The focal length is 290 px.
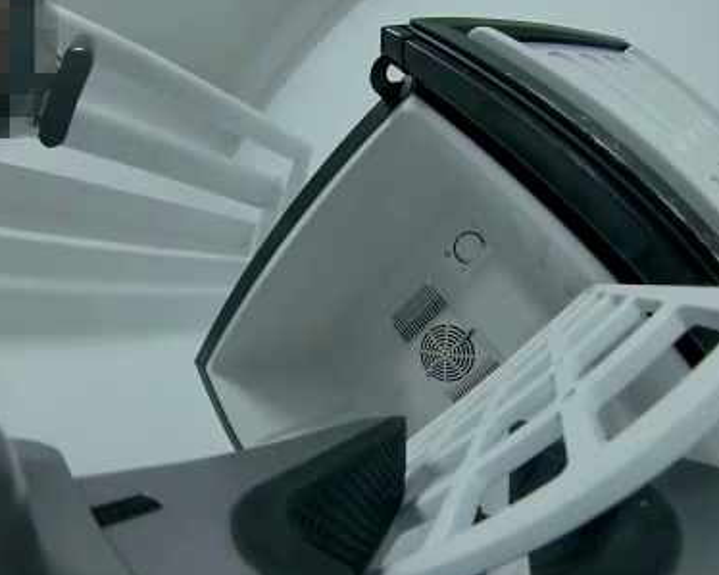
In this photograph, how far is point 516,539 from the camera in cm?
3.6

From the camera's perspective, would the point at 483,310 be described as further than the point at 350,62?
No

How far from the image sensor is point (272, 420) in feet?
1.160

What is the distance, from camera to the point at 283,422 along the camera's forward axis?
0.360m

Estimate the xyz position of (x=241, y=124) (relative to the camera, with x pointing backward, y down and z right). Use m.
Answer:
(-0.907, -0.523, -0.416)

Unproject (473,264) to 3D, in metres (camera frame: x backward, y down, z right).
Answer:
(-0.366, -0.032, 0.152)

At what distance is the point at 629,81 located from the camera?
16.7cm

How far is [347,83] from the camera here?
1.012 meters

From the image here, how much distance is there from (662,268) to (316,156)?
113.3 cm

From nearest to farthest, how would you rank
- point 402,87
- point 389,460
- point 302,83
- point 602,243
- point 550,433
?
1. point 550,433
2. point 389,460
3. point 602,243
4. point 402,87
5. point 302,83

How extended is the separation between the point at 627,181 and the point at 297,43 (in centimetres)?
179.1

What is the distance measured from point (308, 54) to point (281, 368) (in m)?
1.464

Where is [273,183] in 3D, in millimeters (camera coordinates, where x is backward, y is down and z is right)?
(-1179, -412, -359)

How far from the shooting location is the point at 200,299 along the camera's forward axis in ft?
3.300

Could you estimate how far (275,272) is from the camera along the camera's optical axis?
11.46 inches

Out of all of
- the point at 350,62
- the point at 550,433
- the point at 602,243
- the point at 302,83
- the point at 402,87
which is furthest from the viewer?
the point at 302,83

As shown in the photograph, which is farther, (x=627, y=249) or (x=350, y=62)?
(x=350, y=62)

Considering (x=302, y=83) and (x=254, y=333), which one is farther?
(x=302, y=83)

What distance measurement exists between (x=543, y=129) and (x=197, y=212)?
3.975 ft

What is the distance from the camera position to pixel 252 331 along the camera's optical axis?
34.6cm

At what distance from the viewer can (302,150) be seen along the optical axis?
3.608ft

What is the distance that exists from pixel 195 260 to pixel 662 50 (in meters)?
1.636

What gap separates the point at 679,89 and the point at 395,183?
398mm
